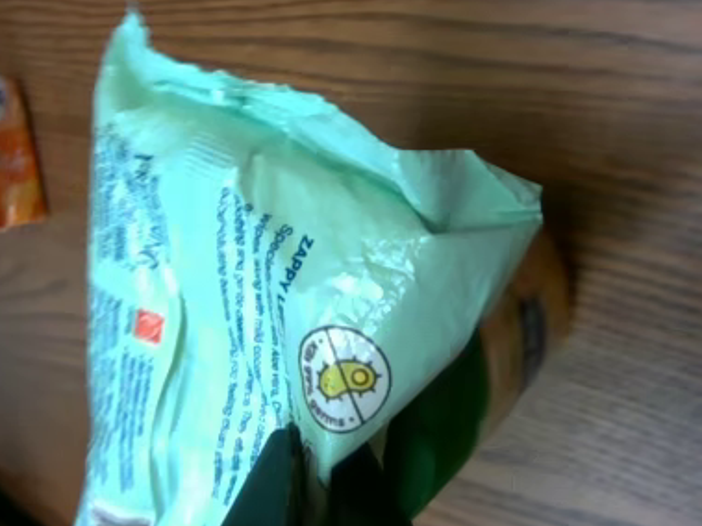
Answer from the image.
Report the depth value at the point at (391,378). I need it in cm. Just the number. 7.5
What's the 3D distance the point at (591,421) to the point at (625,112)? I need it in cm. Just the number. 8.5
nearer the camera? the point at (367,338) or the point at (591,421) point at (367,338)
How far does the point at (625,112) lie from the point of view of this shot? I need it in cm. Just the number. 14.8
